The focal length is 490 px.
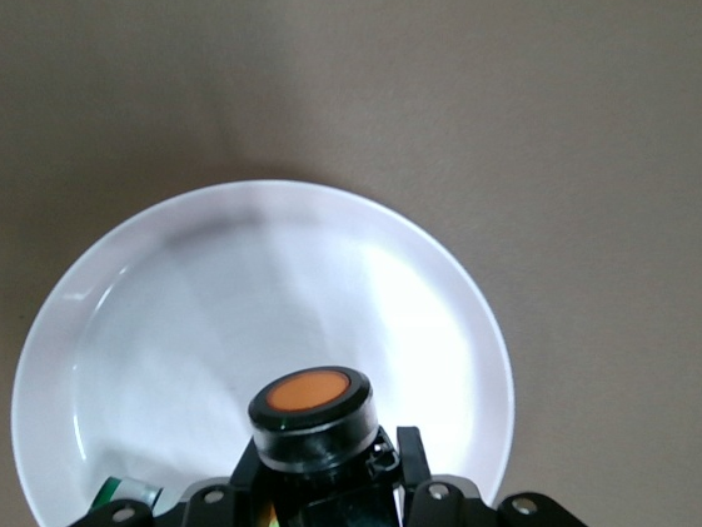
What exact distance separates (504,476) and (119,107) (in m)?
0.218

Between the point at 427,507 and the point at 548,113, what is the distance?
155 mm

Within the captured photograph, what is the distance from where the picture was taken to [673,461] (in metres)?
0.219

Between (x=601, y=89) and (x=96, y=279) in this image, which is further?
(x=601, y=89)

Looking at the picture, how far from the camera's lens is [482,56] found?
0.186m

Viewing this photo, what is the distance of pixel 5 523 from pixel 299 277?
154 mm

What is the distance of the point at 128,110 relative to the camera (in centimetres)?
17.7

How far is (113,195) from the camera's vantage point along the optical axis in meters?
0.181

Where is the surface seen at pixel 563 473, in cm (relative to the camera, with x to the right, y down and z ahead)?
(9.7, 9.6, 21.4)

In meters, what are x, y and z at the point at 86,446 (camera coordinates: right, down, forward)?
(-0.100, 0.069, 0.184)

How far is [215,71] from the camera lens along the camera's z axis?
0.178 meters

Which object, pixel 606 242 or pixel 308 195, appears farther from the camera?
pixel 606 242

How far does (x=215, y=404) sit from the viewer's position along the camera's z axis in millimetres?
189

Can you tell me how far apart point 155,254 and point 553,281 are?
0.518 feet

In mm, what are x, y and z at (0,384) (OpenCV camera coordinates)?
(-133, 46, 186)

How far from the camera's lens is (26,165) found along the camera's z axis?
0.177m

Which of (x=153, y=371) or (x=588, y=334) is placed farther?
(x=588, y=334)

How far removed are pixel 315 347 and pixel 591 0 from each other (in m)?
0.173

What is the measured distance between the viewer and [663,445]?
0.217m

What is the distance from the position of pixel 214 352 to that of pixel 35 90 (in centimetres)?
11.2

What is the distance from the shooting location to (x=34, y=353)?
0.557 feet
